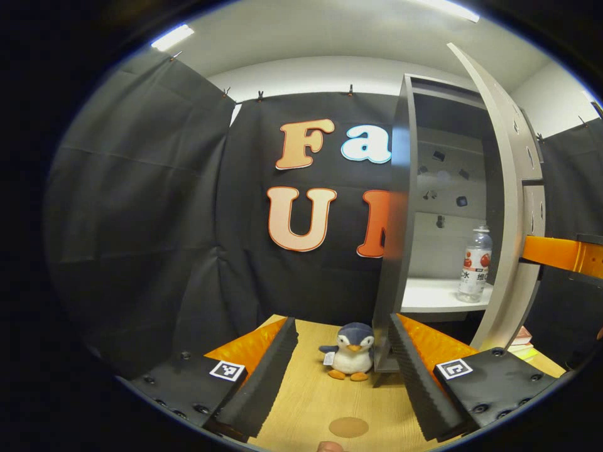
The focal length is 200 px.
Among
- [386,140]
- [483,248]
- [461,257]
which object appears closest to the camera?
[483,248]

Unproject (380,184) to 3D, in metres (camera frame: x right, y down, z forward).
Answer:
(0.334, -0.208, 0.798)

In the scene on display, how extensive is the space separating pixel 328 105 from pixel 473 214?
0.957 m

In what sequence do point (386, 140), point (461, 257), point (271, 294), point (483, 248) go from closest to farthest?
point (483, 248)
point (461, 257)
point (386, 140)
point (271, 294)

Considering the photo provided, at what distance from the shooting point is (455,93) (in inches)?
11.99

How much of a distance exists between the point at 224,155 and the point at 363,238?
0.916 metres

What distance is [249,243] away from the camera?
1.019 m

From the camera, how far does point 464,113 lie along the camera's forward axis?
35.7cm

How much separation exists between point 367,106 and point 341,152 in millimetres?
381

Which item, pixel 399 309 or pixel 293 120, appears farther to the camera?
pixel 293 120

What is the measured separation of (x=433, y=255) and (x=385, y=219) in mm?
266

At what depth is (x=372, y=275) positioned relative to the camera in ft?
2.550

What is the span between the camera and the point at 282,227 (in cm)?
92.6

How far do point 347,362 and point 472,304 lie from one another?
1.269ft

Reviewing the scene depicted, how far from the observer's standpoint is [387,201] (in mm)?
760

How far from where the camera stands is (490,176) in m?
0.461

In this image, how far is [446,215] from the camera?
556 mm

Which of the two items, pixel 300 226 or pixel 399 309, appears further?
pixel 300 226

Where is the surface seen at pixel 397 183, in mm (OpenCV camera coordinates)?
(249, -129, 472)

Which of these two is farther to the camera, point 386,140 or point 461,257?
point 386,140

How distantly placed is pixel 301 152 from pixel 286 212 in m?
0.345

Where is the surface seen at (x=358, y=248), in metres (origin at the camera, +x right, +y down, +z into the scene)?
(0.233, 0.108, 0.798)

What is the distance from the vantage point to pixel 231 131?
3.446ft
